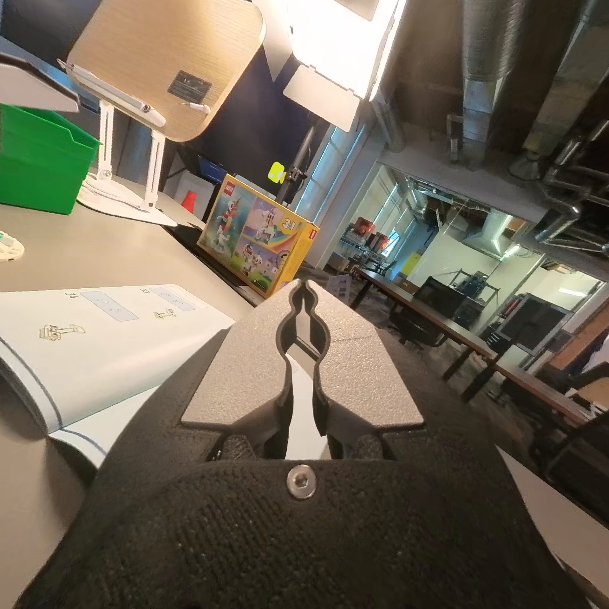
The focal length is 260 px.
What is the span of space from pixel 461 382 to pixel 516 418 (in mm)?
749

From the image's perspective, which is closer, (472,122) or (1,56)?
(1,56)

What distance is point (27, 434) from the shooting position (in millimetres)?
122

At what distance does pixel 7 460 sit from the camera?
11.1 centimetres

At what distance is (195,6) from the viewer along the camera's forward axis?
41.2cm

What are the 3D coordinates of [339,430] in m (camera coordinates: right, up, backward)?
(0.010, -0.035, -0.072)

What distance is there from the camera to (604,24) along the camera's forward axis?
166.2 cm

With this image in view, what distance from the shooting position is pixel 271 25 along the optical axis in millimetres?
462

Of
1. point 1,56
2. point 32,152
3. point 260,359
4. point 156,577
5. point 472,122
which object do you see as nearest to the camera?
point 156,577

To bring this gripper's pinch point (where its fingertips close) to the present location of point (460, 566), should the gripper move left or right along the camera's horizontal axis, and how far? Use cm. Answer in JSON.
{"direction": "right", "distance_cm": 2.5}

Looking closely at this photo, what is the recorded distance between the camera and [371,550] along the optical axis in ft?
0.14

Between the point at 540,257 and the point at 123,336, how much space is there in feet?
21.36

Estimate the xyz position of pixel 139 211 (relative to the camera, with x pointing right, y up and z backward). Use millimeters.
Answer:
(-313, 176, -485)

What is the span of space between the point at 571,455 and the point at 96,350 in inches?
80.37

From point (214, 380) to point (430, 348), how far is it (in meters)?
4.87

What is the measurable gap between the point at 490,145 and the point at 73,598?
5402mm

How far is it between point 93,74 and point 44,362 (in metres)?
0.56

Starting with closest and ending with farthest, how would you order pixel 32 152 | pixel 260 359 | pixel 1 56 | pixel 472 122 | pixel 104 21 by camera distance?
pixel 260 359 < pixel 1 56 < pixel 32 152 < pixel 104 21 < pixel 472 122

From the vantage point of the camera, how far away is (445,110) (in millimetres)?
3783

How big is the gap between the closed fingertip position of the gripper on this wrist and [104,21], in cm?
67.3

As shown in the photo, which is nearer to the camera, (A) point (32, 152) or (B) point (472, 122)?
(A) point (32, 152)

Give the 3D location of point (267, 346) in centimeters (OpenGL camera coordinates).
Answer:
(-1.3, -1.4, -8.9)

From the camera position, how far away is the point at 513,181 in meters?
3.92

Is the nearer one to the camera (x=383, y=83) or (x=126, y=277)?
(x=126, y=277)

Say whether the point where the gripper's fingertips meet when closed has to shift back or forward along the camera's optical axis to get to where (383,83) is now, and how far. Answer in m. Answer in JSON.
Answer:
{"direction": "forward", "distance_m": 3.035}

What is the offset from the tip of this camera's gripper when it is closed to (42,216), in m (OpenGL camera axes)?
(-0.308, 0.090, -0.148)

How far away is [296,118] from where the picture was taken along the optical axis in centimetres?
185.4
